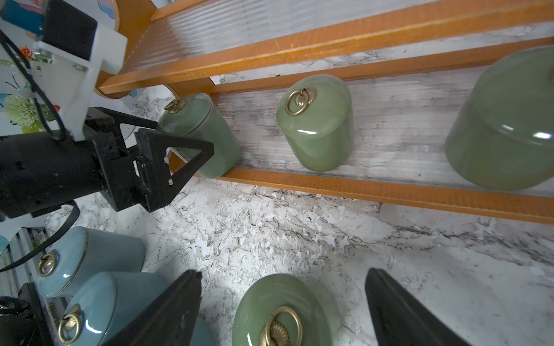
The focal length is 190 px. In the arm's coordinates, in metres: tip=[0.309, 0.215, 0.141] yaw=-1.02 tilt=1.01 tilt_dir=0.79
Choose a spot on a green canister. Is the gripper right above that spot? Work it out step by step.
Green canister: at (282, 311)
Going straight down, the gripper lands at: (323, 285)
Error right in the picture ≈ -0.010 m
Error up in the picture ≈ -0.014 m
Picture right, in the arm's axes = (cos(yaw), sin(yaw)) = (cos(-1.02), sin(-1.02)) = (0.523, -0.852)
Picture up, in the arm's axes = (-sin(yaw), cos(yaw)) = (0.852, 0.523)
Move = error right * picture right + error up * picture up = -0.010 * (0.523, -0.852) + (-0.014) * (0.852, 0.523) = (-0.017, 0.001) m
Target = tip + move = (0.309, 0.215) + (-0.017, 0.001) = (0.292, 0.216) m
Distance to move = sqrt((-0.017)^2 + 0.001^2) = 0.017 m
Lined up (within 0.02 m)? 0.017 < 0.02, so yes
